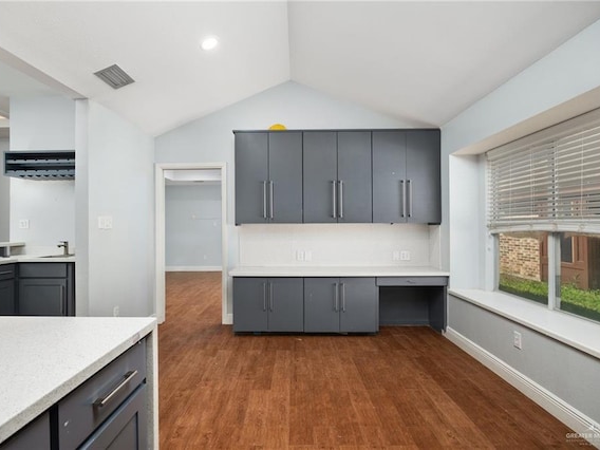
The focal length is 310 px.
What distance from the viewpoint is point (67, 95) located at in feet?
8.82

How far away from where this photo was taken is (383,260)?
4065 mm

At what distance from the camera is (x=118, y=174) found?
3208 millimetres

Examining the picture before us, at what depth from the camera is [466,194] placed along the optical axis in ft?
11.5

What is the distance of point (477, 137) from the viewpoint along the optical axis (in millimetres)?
2974

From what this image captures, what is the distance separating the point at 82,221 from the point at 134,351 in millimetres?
2208

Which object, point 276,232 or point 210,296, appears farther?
point 210,296

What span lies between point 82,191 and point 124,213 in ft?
1.96

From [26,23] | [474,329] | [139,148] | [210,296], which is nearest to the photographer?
[26,23]

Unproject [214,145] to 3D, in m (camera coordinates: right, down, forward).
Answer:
(-1.13, -1.05, 4.04)

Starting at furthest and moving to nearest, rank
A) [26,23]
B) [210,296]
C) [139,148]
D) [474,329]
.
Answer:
[210,296] > [139,148] > [474,329] > [26,23]

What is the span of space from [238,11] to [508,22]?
1.94m

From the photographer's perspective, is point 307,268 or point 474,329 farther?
point 307,268

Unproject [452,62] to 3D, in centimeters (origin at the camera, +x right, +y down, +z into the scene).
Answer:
(125, -133, 259)

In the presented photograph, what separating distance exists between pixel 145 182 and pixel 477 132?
3.72m

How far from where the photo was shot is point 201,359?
2.95 meters

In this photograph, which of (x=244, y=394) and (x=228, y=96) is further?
(x=228, y=96)

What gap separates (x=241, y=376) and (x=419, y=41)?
3.10 m

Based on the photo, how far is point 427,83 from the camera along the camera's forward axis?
118 inches

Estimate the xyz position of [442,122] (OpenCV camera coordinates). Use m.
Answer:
(1.60, -1.17, 3.58)

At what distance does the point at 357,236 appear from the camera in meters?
4.06

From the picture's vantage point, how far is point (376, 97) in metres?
3.62

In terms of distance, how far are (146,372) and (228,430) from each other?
1057 millimetres
